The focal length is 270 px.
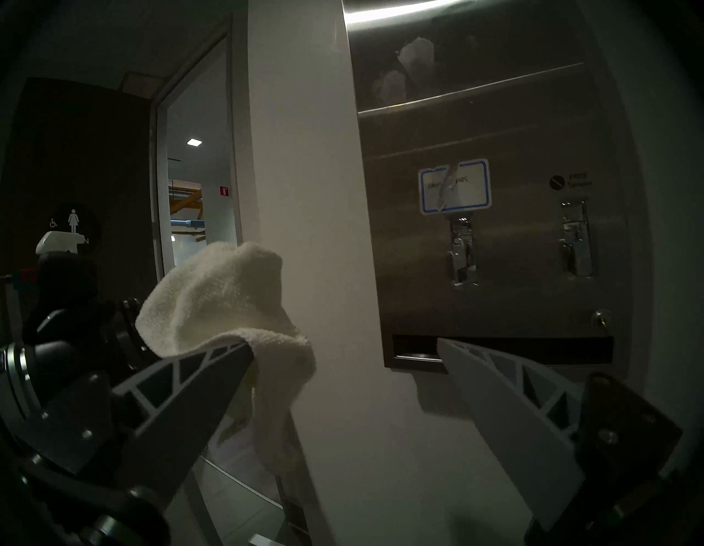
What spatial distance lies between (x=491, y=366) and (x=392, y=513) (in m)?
0.582

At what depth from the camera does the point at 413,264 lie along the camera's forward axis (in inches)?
13.99

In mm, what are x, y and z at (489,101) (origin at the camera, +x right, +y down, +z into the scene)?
(167, -199, 283)

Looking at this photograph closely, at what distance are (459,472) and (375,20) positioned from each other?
0.708 metres

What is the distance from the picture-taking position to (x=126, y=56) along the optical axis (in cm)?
109.7

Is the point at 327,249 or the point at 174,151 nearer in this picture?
the point at 327,249

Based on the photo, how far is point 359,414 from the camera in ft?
1.579

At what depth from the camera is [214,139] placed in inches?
108.78

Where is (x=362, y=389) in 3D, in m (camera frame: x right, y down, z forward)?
(0.027, 0.215, 0.473)

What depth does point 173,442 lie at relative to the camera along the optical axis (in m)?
0.061

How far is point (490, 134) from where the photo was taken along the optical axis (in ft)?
0.944

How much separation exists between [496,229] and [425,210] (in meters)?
0.090

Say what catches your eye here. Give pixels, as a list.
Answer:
- cloth (221, 297)

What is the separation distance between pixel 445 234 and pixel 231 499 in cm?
172.8

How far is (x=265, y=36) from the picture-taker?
54.3 centimetres

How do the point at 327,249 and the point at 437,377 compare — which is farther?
the point at 327,249

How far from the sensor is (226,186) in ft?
11.780

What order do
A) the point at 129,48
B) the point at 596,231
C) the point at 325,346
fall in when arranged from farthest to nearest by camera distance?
the point at 129,48 → the point at 325,346 → the point at 596,231
